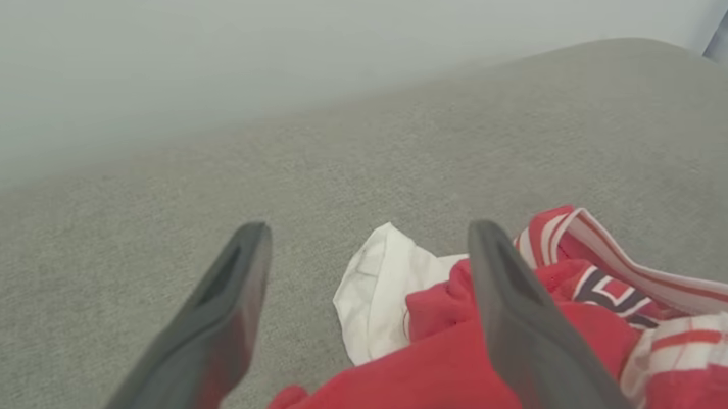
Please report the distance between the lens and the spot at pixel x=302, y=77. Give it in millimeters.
Looking through the camera, the spot at pixel x=302, y=77 is about 595 millimeters away.
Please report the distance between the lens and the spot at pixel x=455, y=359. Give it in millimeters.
Looking through the camera, the spot at pixel x=455, y=359 is about 166 millimeters away.
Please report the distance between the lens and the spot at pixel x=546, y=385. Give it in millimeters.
Looking through the camera, the spot at pixel x=546, y=385 is about 70 millimeters away.
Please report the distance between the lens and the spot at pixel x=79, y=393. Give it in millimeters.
Looking through the camera, the spot at pixel x=79, y=393 is about 228 millimeters away.
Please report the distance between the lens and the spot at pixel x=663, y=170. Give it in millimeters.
Looking through the camera, the spot at pixel x=663, y=170 is about 372 millimeters away.
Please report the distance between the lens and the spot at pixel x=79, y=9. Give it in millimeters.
Looking through the camera, the spot at pixel x=79, y=9 is about 439 millimeters away.
